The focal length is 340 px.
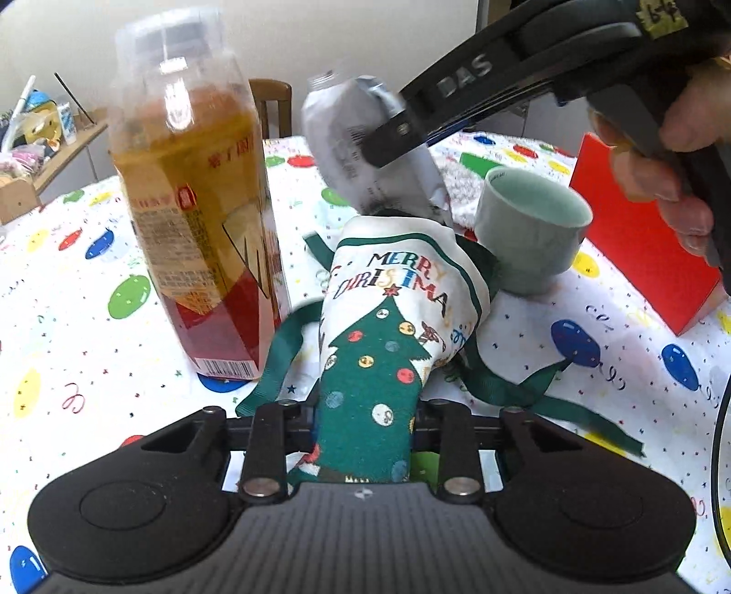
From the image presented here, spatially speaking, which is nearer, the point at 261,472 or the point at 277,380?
the point at 261,472

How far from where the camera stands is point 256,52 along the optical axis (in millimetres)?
793

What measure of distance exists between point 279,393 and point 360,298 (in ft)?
0.271

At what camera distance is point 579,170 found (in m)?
0.293

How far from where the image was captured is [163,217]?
10.5 centimetres

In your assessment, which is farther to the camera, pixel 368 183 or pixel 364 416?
pixel 368 183

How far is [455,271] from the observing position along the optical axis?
0.145 m

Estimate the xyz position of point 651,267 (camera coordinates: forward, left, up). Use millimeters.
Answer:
(231, -268, 33)

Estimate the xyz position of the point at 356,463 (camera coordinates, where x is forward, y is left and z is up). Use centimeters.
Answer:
(8.5, 0.2, -4.3)

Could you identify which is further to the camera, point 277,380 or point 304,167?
point 304,167

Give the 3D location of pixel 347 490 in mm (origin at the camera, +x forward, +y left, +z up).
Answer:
(57, 3, -35)

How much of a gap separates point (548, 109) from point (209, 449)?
8.618 feet

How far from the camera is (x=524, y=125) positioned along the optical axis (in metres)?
2.134

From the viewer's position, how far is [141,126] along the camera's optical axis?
8.5 cm

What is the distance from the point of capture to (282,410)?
3.59 inches

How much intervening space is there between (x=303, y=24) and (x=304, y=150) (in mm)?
741

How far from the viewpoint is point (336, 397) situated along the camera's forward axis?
9.8 cm

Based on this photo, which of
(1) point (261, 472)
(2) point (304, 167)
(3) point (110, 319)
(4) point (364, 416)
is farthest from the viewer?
(2) point (304, 167)

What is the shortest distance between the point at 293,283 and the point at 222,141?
146 mm

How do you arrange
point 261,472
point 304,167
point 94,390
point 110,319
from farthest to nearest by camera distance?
point 304,167
point 110,319
point 94,390
point 261,472

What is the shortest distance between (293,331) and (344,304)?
66 mm

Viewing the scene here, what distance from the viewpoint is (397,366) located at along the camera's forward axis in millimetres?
104
